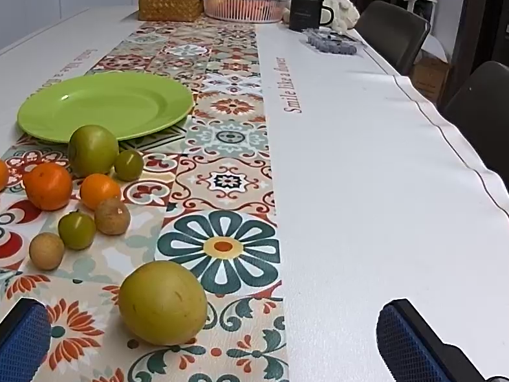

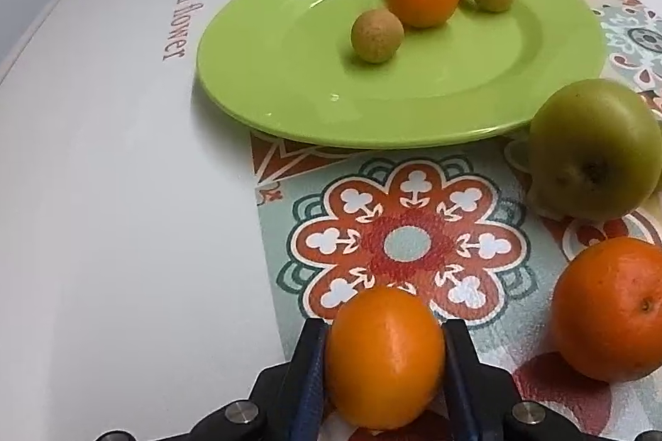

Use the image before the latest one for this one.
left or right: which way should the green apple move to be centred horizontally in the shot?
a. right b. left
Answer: a. right
